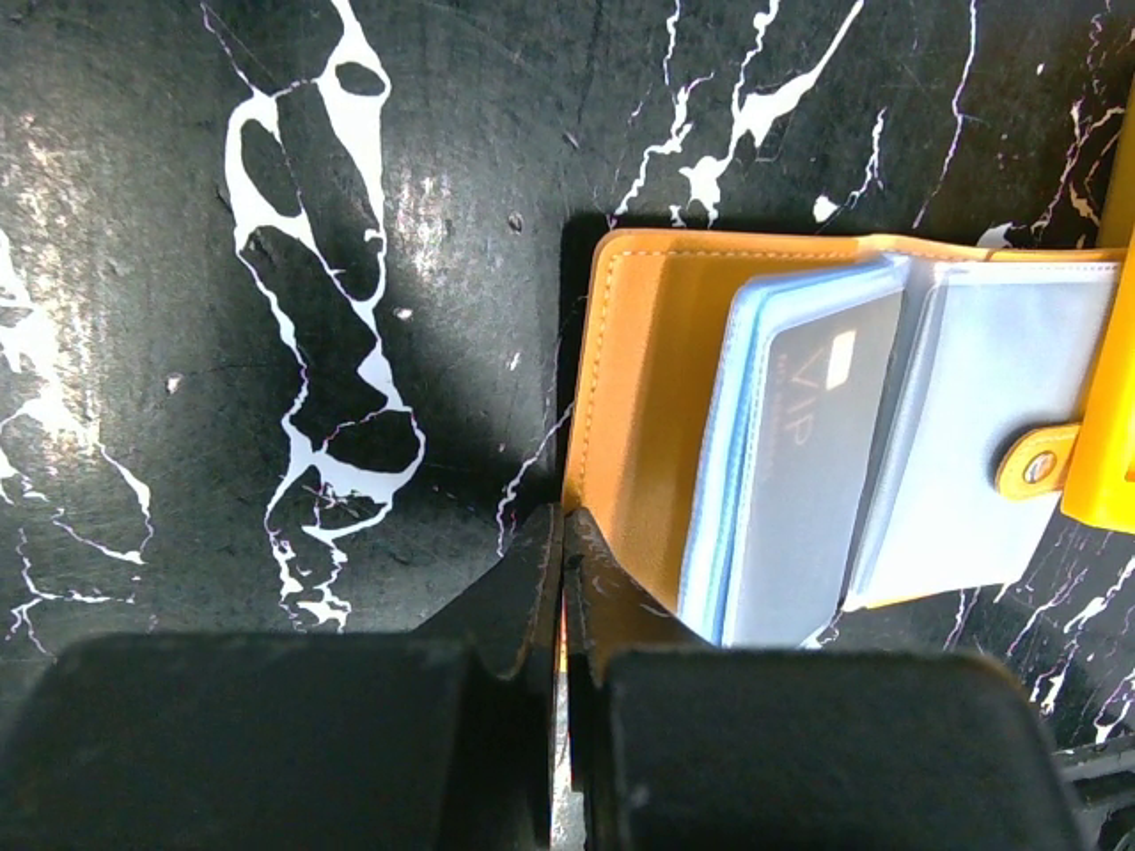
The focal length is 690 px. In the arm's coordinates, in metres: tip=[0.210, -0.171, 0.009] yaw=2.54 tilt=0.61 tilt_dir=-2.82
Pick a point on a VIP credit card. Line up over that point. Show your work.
VIP credit card: at (825, 376)
Going straight down, the gripper lands at: (555, 514)
Error right in the picture: about 0.046 m
Error up in the picture: about 0.034 m
Picture right, in the arm's axes = (cos(yaw), sin(yaw)) = (cos(2.54), sin(2.54)) = (-0.824, 0.566)
Picture up, in the arm's axes = (-sin(yaw), cos(yaw)) = (-0.566, -0.824)
Move = error right * picture right + error up * picture up = 0.046 * (-0.824, 0.566) + 0.034 * (-0.566, -0.824) = (-0.057, -0.002) m
Goal = tip + move = (0.210, -0.171) + (-0.057, -0.002) = (0.153, -0.173) m
Distance to move = sqrt((-0.057)^2 + (-0.002)^2) = 0.057 m
Lined up before the move (within 0.02 m)? 0.057 >= 0.02, so no
